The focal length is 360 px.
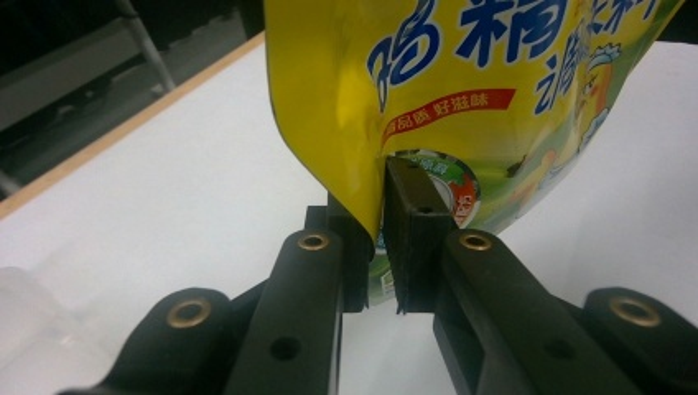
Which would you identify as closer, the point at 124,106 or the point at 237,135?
the point at 237,135

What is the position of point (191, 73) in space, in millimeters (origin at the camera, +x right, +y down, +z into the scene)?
(-840, -665, 1897)

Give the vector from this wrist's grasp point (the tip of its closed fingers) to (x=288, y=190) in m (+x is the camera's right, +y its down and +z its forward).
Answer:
(-0.055, -0.002, 0.191)

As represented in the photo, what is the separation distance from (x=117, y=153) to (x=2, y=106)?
1364 mm

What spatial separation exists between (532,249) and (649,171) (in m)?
0.12

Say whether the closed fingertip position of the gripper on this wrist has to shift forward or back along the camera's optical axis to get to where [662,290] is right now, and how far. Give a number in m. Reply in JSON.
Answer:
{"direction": "forward", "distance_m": 0.100}

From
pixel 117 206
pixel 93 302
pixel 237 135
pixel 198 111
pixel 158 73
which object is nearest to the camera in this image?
pixel 93 302

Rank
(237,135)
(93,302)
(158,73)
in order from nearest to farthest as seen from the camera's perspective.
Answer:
1. (93,302)
2. (237,135)
3. (158,73)

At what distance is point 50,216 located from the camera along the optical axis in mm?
312

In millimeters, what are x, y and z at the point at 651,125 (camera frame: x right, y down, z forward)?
(257, -61, 302)

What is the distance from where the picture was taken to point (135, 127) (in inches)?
16.44

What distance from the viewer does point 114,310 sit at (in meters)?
0.24

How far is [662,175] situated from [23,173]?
1.97m

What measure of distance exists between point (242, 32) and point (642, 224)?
7.871 ft

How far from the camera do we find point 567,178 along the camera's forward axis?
0.27 metres

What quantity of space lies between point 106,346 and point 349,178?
22.8 centimetres

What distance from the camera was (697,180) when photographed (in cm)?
25.8

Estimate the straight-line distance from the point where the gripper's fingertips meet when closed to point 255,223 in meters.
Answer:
0.19

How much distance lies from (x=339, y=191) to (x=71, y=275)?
0.28 m

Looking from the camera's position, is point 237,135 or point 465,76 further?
point 237,135

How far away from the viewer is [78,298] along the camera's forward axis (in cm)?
25.0

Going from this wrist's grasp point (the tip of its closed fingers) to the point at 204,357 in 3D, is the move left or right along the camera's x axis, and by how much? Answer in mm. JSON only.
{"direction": "left", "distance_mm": 25}

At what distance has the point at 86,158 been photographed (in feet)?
1.27

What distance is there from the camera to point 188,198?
306mm

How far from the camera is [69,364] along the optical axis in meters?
0.21

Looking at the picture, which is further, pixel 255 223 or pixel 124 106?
pixel 124 106

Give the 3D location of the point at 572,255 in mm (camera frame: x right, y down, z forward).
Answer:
(144, 37, 229)
